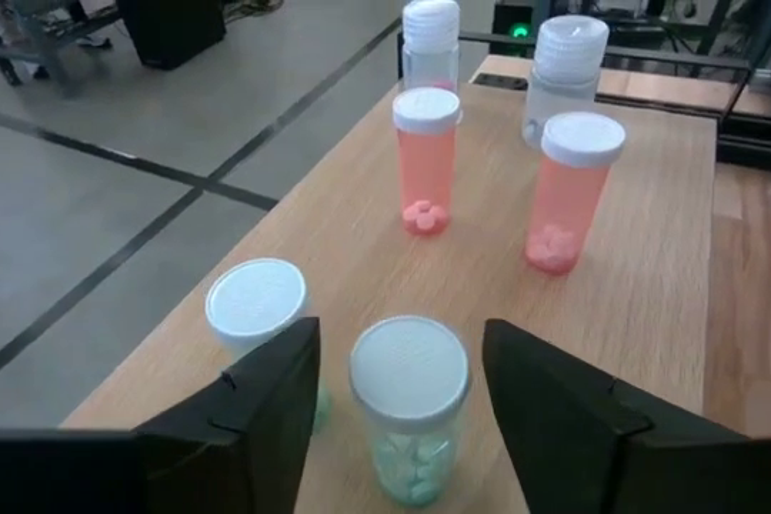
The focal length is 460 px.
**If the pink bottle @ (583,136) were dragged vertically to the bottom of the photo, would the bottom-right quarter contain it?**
Yes

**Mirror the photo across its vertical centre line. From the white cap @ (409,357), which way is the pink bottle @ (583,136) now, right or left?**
Left

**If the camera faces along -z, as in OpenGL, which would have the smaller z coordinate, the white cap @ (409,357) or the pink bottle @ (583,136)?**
The pink bottle

